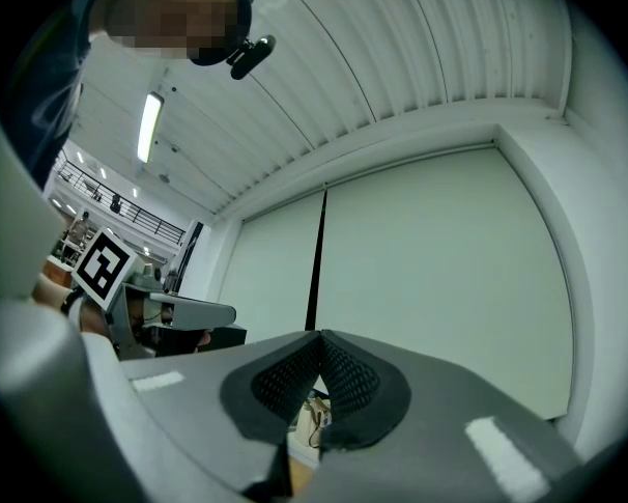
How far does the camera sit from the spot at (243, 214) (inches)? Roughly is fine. 95 in.
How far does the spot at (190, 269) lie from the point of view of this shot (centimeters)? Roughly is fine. 305 cm.
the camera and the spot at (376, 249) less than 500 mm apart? No.
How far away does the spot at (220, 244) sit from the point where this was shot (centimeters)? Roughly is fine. 232 cm.
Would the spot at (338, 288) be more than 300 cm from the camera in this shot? No.
